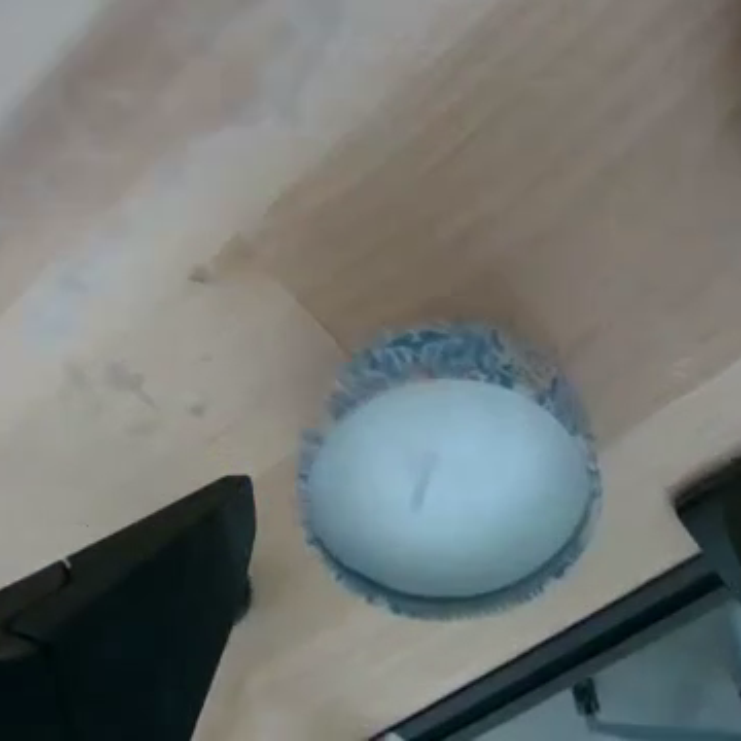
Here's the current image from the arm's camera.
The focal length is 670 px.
<question>Measure the width of the patterned cup from the image.
Options: 3 centimetres | 6 centimetres</question>
<answer>6 centimetres</answer>
